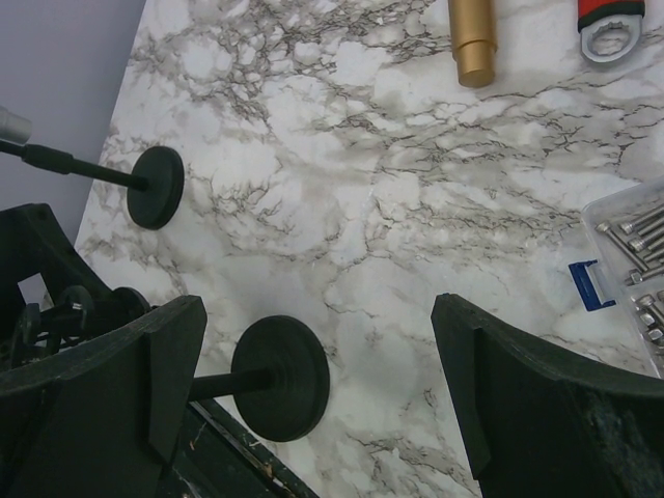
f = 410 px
If the gripper moved a little to the left in this view, would it get closer to the gold microphone?
No
Would tapping the gold microphone from the left move it closer to the middle of the image?
No
